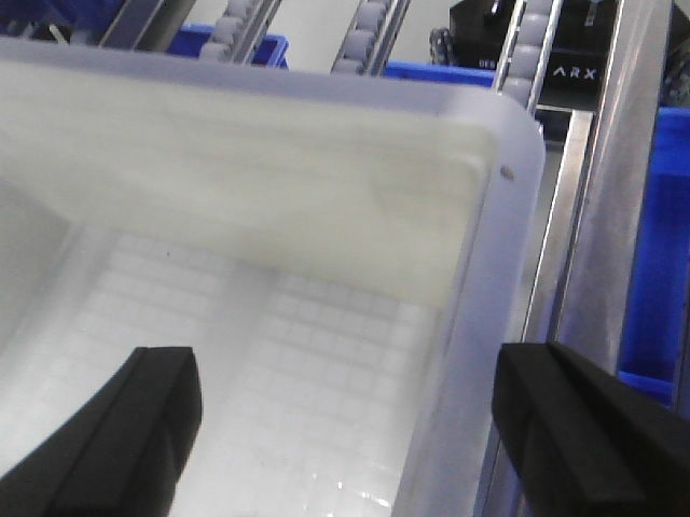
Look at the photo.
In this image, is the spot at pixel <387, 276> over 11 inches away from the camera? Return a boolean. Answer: true
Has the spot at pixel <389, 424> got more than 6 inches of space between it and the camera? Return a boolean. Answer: true
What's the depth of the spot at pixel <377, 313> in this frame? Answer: That's 15.0 inches.
